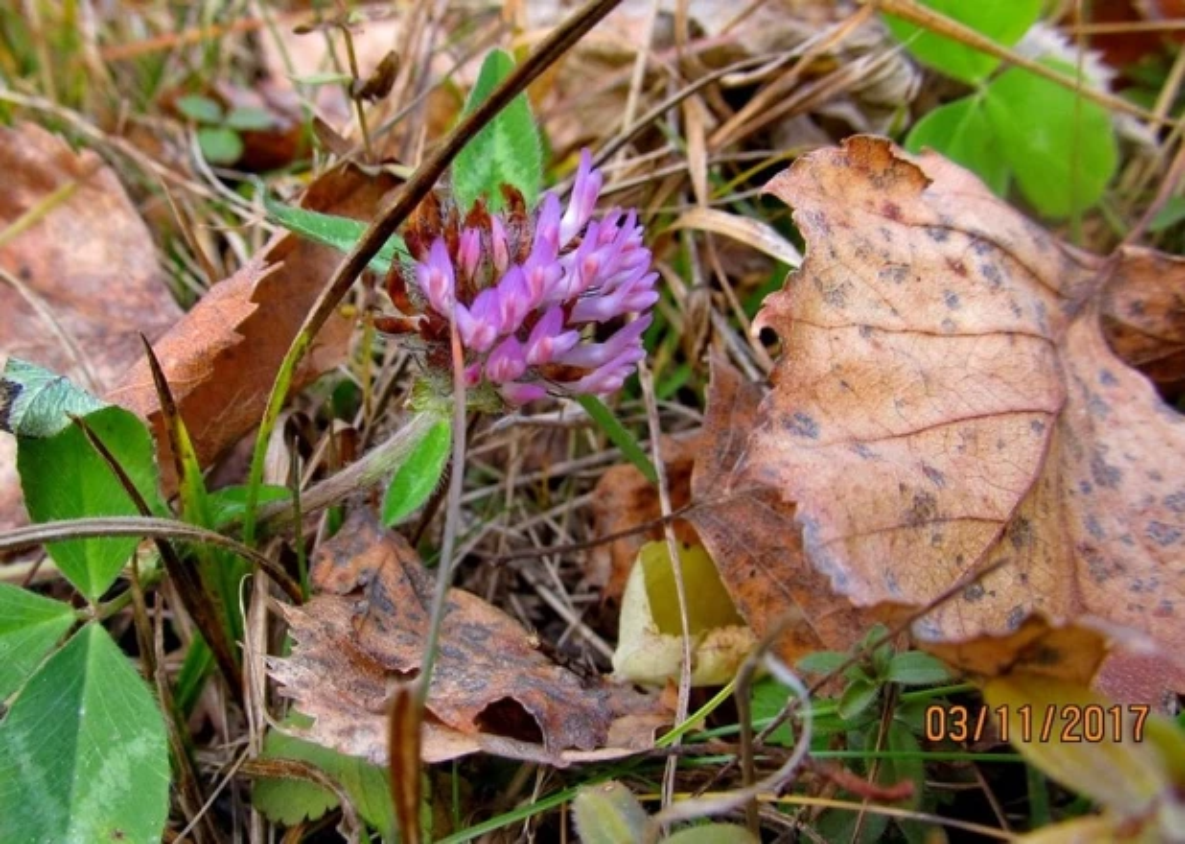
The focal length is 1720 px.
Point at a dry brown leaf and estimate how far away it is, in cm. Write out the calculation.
Pixel: (463, 678)
Opposite edges: (286, 609), (643, 747)
Size in pixels = sqrt((643 - 286)^2 + (747 - 609)^2) = 383 px
True size: about 4.0 cm
Distance = focal length * true size / size in pixels = 1720 * 4.0 / 383 = 18.0 cm
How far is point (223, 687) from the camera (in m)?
0.19
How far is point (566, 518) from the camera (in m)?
0.22
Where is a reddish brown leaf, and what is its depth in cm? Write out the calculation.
Pixel: (963, 411)
Opposite edges: (802, 162), (1170, 649)
Size in pixels = sqrt((1170 - 802)^2 + (649 - 162)^2) = 610 px
True size: about 6.7 cm
Distance = focal length * true size / size in pixels = 1720 * 6.7 / 610 = 18.9 cm
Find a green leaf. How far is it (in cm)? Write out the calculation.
Pixel: (89, 492)
Opposite edges: (83, 593), (96, 411)
Size in pixels = sqrt((96 - 83)^2 + (593 - 411)^2) = 182 px
True size: about 1.9 cm
Distance = focal length * true size / size in pixels = 1720 * 1.9 / 182 = 18.0 cm
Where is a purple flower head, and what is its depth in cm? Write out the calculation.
Pixel: (528, 292)
Opposite edges: (388, 286), (656, 298)
Size in pixels = sqrt((656 - 388)^2 + (298 - 286)^2) = 268 px
True size: about 2.8 cm
Distance = focal length * true size / size in pixels = 1720 * 2.8 / 268 = 18.0 cm
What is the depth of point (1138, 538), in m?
0.18
